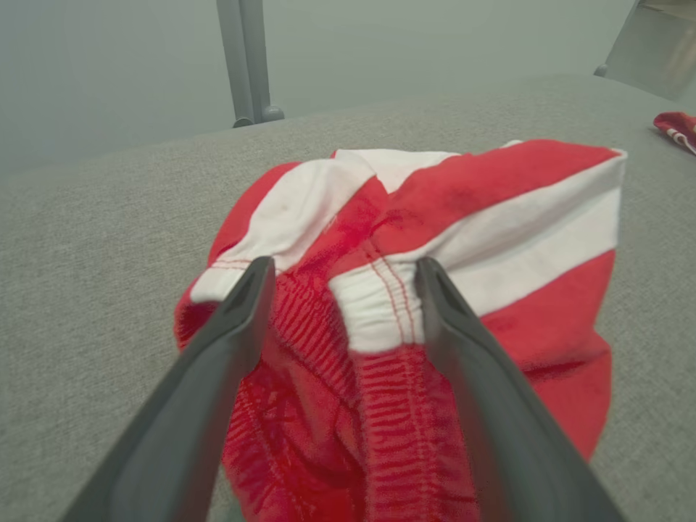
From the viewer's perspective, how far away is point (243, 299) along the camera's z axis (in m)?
0.088

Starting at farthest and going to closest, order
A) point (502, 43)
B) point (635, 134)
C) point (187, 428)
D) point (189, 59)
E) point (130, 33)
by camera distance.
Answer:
point (502, 43) → point (189, 59) → point (130, 33) → point (635, 134) → point (187, 428)

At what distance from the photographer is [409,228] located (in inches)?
4.24

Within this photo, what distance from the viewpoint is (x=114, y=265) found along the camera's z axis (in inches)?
7.20

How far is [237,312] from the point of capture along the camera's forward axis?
3.22 inches

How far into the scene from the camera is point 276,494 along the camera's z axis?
0.361 feet

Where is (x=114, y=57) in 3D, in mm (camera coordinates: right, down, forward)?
(-320, -279, 454)

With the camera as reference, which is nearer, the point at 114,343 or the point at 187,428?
the point at 187,428

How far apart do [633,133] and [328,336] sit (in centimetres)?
40.5

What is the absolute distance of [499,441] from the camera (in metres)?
0.062

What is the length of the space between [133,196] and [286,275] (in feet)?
0.570

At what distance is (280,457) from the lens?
115 millimetres

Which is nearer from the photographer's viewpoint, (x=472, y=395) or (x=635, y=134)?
(x=472, y=395)

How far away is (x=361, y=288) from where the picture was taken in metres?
0.099

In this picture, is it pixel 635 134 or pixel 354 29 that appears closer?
pixel 635 134

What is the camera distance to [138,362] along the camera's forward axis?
5.83 inches

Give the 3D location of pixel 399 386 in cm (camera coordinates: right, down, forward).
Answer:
(1.3, 3.3, 9.3)

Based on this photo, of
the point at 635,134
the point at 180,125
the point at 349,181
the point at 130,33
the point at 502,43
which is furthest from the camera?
the point at 502,43

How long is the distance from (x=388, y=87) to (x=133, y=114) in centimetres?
47.3

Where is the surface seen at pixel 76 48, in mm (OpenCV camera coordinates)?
(-355, -278, 426)

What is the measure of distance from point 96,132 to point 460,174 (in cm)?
59.1

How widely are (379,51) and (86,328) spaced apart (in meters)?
0.673
